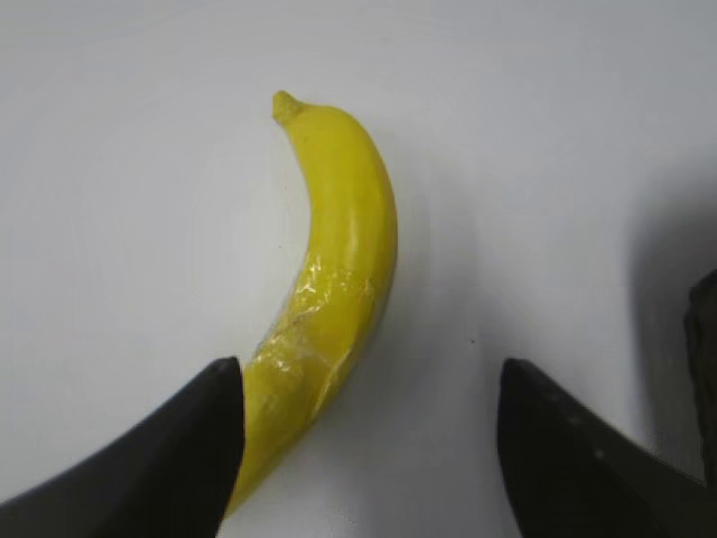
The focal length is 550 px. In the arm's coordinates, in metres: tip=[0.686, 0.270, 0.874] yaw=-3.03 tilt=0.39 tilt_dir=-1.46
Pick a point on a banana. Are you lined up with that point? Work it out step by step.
Banana: at (329, 279)
Going straight down, the gripper lands at: (367, 338)
Gap right in the picture ~ -0.014 m
Gap up in the picture ~ 0.026 m
Picture right, in the arm's axes = (cos(yaw), sin(yaw)) = (cos(-3.03), sin(-3.03)) = (-0.994, -0.111)
Picture up, in the arm's axes = (-sin(yaw), cos(yaw)) = (0.111, -0.994)
Move = gap right * picture right + gap up * picture up = -0.014 * (-0.994, -0.111) + 0.026 * (0.111, -0.994) = (0.017, -0.024) m
New position = tip + move = (0.686, 0.270) + (0.017, -0.024) = (0.703, 0.246) m
Distance to move = sqrt(0.017**2 + (-0.024)**2) = 0.029 m
Lined up (within 0.02 m)? 0.029 >= 0.02, so no
